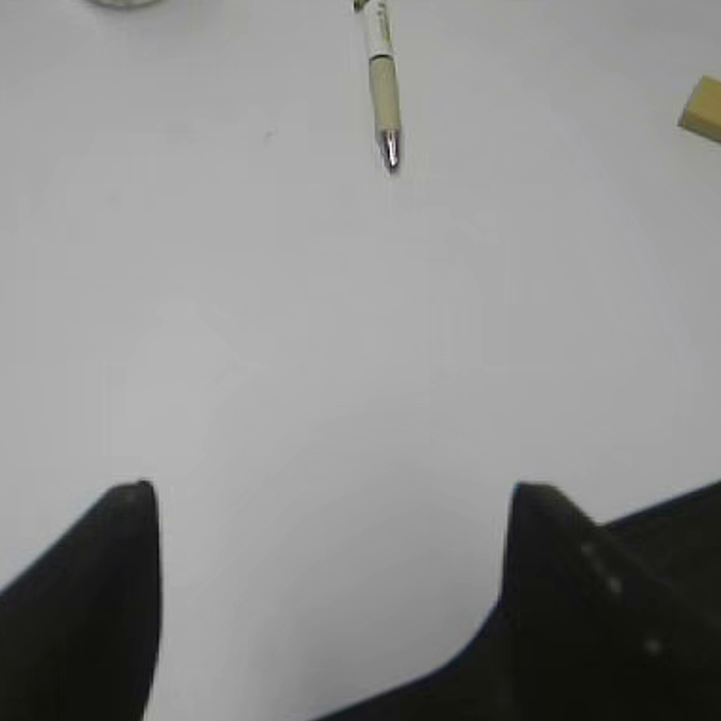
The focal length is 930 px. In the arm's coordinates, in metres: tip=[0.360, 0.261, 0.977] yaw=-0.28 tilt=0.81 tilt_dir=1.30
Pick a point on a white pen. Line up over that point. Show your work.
White pen: pixel (375, 40)
Where the gripper would land: (322, 664)
Gap right in the picture ≈ 0.024 m
Gap up in the picture ≈ 0.256 m
Picture right, in the arm's axes = (cos(yaw), sin(yaw)) = (cos(-0.28), sin(-0.28)) = (0.961, -0.276)
Picture up, in the arm's axes = (-sin(yaw), cos(yaw)) = (0.276, 0.961)
Move = gap right × picture right + gap up × picture up = 0.024 × (0.961, -0.276) + 0.256 × (0.276, 0.961) = (0.094, 0.239) m
New position = tip + move = (0.360, 0.261) + (0.094, 0.239) = (0.454, 0.500) m
Length of the move = √(0.094² + 0.239²) = 0.257 m
Already lined up (within 0.02 m)? 0.257 ≥ 0.02, so no
